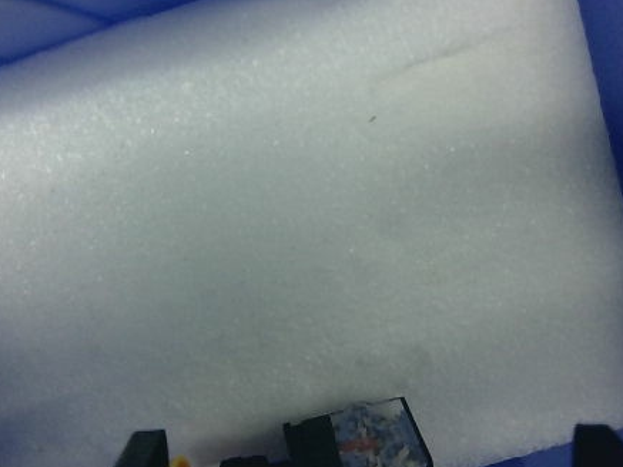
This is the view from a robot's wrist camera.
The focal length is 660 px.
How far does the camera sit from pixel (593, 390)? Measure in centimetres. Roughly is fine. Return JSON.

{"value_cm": 21}

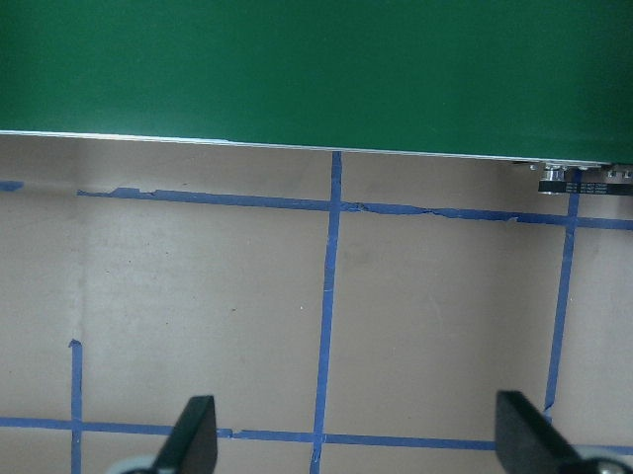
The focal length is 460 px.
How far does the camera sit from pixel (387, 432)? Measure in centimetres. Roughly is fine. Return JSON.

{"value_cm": 48}

